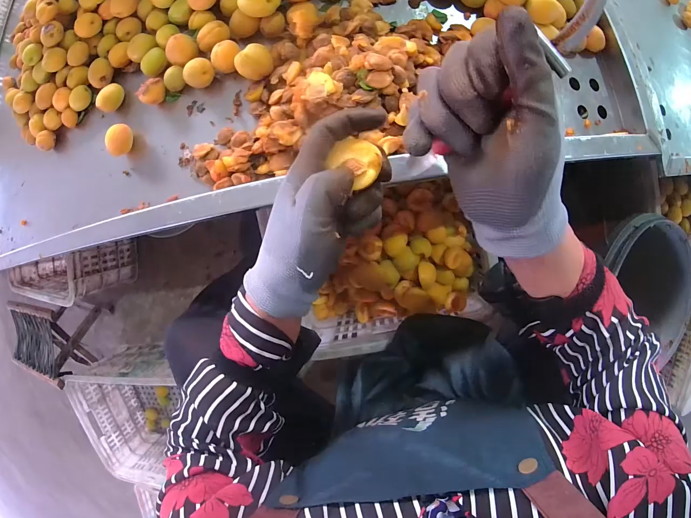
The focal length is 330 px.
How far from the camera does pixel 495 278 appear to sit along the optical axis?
0.874 ft

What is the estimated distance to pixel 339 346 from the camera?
549 millimetres

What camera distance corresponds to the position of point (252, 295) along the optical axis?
24.3 cm

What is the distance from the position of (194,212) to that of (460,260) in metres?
0.399

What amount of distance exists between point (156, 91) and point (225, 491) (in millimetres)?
440

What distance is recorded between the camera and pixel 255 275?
239 mm

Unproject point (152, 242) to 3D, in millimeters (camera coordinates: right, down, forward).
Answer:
(-545, -41, 833)

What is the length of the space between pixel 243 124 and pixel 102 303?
864mm

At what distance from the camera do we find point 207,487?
0.675 feet

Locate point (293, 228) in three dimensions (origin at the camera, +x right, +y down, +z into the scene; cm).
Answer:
(-3.3, -2.0, 21.3)

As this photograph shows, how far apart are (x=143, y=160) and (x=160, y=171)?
0.034 metres

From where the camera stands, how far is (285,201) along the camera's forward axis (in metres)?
0.223

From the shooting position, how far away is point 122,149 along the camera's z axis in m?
0.346

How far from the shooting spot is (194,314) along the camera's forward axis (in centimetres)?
37.1

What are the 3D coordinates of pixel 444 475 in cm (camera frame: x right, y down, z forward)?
(8.1, 17.1, 21.3)

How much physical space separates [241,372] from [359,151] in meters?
0.202

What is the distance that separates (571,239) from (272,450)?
365mm

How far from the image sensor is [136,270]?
83.7 centimetres
